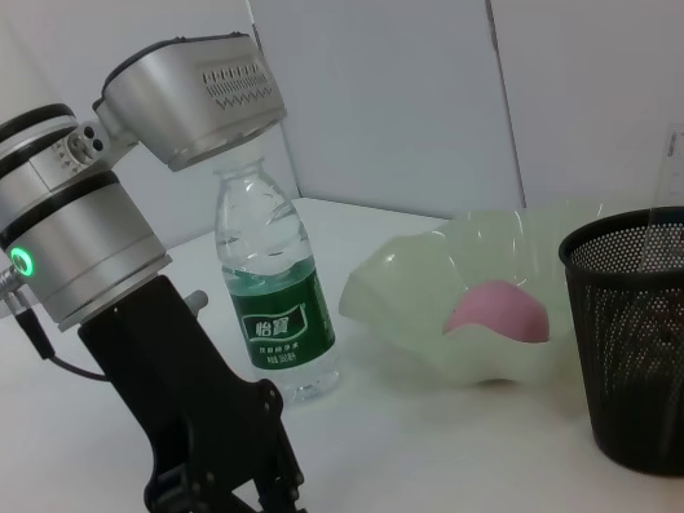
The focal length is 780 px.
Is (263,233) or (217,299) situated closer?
(263,233)

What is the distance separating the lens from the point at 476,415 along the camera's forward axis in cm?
45.2

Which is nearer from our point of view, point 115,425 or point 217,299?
point 115,425

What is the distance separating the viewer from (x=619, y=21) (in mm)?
543

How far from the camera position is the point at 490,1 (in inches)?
24.83

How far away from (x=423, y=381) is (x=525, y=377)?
74 millimetres

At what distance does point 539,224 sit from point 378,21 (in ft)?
0.955

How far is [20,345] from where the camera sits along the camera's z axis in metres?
0.753

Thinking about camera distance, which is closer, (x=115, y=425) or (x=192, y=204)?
(x=115, y=425)

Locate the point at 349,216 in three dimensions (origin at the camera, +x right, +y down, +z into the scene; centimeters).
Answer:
(0.9, -4.6, 89.6)

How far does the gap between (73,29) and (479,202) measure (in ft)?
1.567

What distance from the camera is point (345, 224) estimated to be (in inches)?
34.41

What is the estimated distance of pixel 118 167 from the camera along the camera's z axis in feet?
2.979

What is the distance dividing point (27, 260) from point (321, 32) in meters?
0.600

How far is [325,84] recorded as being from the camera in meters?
0.883

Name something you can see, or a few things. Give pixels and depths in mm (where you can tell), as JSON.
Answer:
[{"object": "pink peach", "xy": [497, 313], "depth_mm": 466}, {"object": "pale green fruit plate", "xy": [422, 308], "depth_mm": 571}, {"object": "water bottle", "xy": [272, 300]}]

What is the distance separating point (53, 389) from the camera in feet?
2.075

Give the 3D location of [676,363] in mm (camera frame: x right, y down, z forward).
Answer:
(145, 46, 346)
